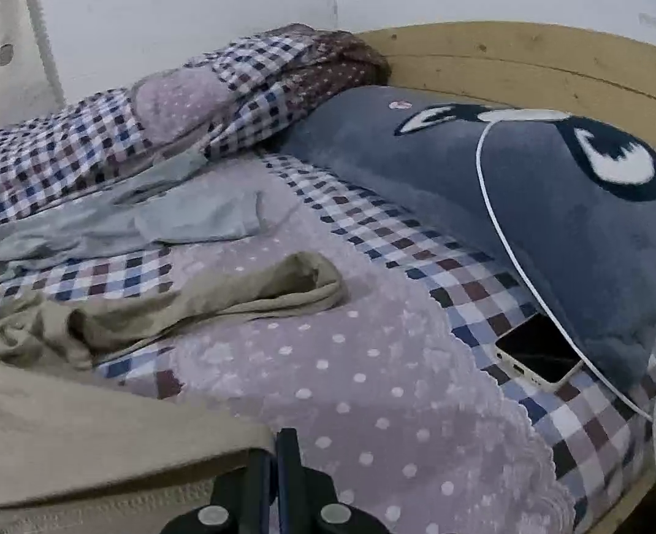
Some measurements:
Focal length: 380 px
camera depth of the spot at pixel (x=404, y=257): 464 millimetres
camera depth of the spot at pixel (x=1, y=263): 439 millimetres
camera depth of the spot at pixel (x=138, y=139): 797 millimetres
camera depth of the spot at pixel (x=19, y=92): 916 millimetres
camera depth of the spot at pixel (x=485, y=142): 407 millimetres
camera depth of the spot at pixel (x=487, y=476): 202 millimetres
